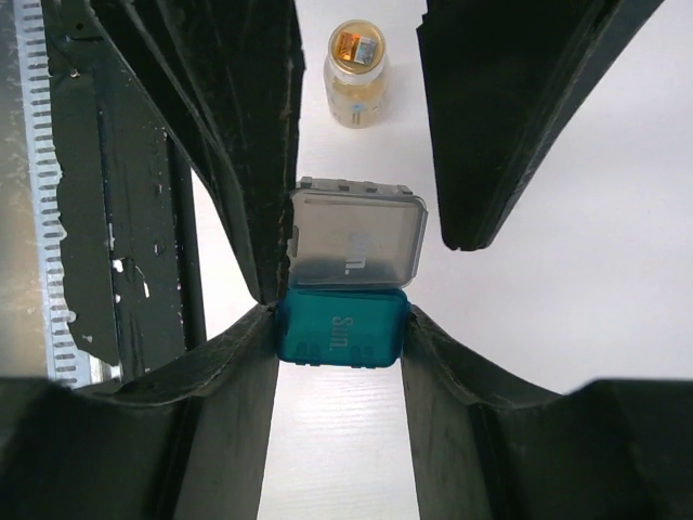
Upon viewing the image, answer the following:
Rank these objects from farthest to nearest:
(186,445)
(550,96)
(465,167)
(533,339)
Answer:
1. (533,339)
2. (465,167)
3. (550,96)
4. (186,445)

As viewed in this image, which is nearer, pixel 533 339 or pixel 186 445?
pixel 186 445

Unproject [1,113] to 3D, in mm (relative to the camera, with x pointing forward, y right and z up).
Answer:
(379, -313, 132)

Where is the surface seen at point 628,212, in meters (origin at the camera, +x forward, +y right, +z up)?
(0.372, 0.249, 0.041)

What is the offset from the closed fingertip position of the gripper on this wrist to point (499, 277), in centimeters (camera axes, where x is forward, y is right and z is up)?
(22.4, 13.7, 0.2)

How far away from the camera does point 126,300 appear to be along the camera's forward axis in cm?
37.7

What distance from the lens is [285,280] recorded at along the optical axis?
0.100 metres

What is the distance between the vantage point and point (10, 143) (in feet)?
1.242

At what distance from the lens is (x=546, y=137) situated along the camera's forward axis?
0.095 meters

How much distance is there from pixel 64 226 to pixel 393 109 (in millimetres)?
313

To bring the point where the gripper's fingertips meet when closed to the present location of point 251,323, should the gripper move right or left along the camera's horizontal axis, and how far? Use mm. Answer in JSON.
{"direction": "left", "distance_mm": 24}

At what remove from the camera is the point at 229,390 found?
8.4 cm

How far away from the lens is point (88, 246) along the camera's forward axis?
0.376m

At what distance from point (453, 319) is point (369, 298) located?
10.42 inches

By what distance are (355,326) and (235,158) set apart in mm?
74

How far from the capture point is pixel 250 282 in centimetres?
9.9

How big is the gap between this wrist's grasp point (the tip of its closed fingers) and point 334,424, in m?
0.259

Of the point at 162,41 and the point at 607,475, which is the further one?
the point at 162,41

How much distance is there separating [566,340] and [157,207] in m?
0.383

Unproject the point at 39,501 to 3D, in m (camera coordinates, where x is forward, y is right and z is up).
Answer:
(0.040, -0.029, -0.023)

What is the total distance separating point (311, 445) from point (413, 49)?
365mm

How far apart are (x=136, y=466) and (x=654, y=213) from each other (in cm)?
44.1

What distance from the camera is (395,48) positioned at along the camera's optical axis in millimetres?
377

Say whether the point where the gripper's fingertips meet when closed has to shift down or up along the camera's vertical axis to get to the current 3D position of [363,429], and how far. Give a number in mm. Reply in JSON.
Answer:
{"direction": "down", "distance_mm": 132}

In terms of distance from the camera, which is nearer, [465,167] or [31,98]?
[465,167]

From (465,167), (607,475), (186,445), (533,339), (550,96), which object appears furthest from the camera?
(533,339)

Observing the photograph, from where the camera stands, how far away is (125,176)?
37.8cm
